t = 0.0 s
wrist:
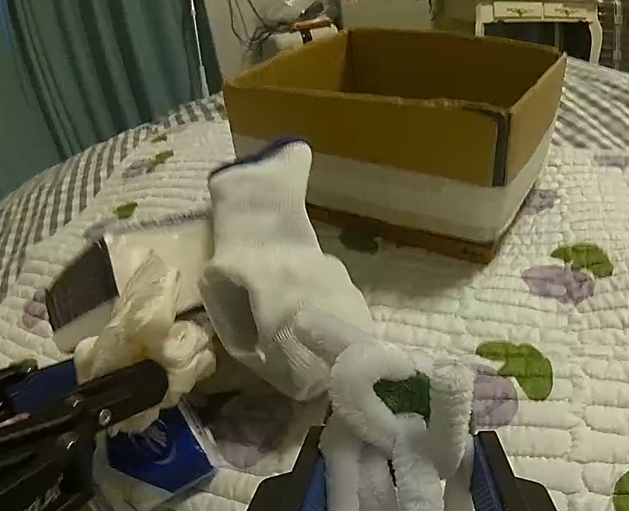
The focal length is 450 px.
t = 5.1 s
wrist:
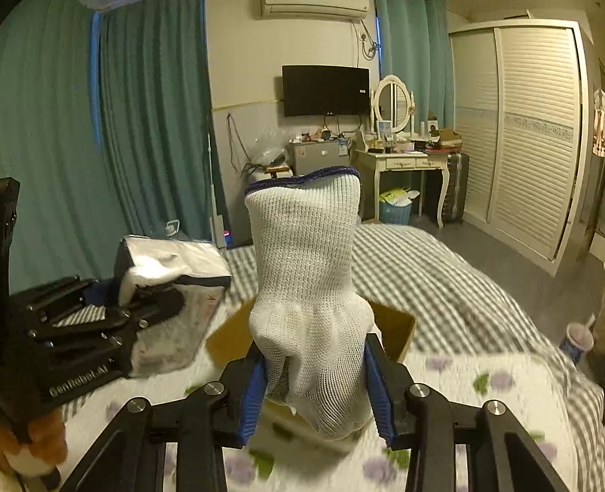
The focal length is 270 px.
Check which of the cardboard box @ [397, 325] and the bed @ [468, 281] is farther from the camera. the bed
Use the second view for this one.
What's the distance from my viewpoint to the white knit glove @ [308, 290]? ~11 cm
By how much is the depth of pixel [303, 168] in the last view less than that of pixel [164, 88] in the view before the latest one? 30 cm
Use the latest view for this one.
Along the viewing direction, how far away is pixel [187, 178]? ~201 cm
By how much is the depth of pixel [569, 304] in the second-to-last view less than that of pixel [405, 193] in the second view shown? 195 cm
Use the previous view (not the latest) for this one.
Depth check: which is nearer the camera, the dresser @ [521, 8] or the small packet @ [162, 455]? the small packet
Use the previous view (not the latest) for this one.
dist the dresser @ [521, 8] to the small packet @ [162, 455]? ~222 cm
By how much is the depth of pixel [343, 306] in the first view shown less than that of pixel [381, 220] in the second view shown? 194 cm
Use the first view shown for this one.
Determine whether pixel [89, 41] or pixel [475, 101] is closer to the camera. pixel [475, 101]
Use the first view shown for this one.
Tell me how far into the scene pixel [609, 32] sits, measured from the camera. ~181 cm
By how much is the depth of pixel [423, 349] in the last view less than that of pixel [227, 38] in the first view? 160 cm
